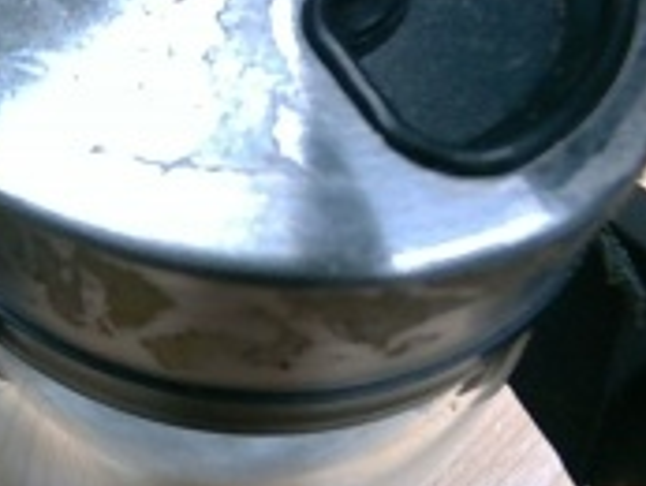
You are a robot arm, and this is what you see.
the depth at the surface at (356, 121) (inches)? Answer in JSON.

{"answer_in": 2.5}

how about the surface at (326, 114), is it farther than 5.4 inches from the camera
Answer in JSON.

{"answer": false}

Using depth, how far is the surface at (382, 271) from the surface at (326, 114) (inches)? Answer in JSON.

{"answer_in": 0.5}

At what distance from the camera does the surface at (397, 72) appear (inches)? Answer in JSON.

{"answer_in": 2.6}

Estimate depth: the surface at (498, 476). (Unit: inches) Answer in JSON.

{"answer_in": 5.7}

